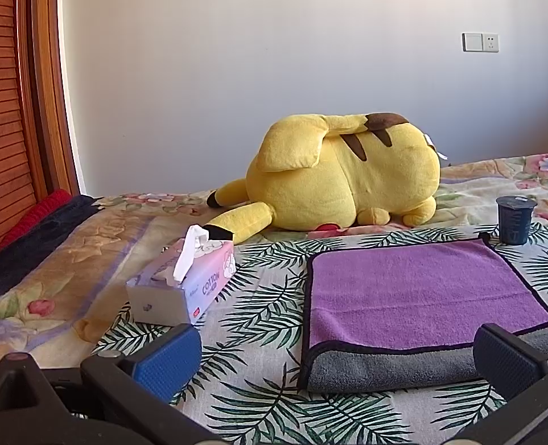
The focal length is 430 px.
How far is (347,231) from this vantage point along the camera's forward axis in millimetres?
774

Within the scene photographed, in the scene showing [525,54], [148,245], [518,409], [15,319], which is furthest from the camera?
[525,54]

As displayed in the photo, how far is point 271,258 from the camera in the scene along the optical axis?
658 millimetres

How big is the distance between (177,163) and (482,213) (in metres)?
1.432

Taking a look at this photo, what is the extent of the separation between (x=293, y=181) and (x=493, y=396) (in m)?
0.543

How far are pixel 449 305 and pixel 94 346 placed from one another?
0.438 meters

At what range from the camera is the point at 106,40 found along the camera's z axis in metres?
1.733

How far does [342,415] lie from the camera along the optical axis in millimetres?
322

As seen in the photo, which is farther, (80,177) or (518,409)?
(80,177)

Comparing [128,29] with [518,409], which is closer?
[518,409]

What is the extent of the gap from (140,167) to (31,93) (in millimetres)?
1075

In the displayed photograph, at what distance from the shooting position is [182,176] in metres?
1.919

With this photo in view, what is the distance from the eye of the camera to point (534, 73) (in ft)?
5.200

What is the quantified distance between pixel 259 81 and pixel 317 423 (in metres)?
1.624

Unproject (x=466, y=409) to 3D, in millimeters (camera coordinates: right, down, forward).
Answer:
(153, 155, 296)

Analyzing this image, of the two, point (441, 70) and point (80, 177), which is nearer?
point (441, 70)

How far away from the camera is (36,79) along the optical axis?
85.4 cm

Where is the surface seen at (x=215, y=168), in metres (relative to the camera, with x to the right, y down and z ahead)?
(-0.264, -0.243, 1.892)

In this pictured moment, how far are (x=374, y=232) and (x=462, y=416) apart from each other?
0.494 m

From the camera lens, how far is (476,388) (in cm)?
32.0

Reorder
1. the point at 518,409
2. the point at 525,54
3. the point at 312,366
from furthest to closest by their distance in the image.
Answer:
the point at 525,54 > the point at 312,366 > the point at 518,409

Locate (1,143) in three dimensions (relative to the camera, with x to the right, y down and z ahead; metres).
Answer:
(-0.602, -0.169, 0.772)

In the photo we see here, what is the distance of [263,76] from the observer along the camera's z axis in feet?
5.704
